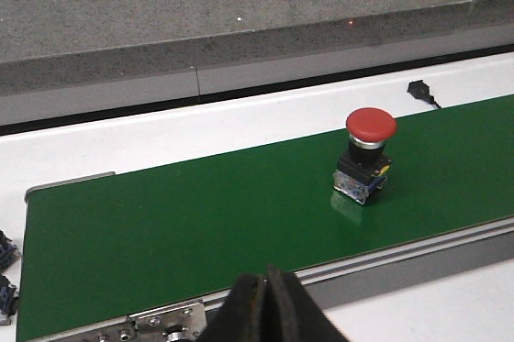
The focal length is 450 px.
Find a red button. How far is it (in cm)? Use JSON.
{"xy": [369, 124], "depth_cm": 34.4}
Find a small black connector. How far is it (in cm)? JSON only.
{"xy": [419, 89], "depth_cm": 62.0}
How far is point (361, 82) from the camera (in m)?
0.644
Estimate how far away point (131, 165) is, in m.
0.530
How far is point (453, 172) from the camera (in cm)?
42.3
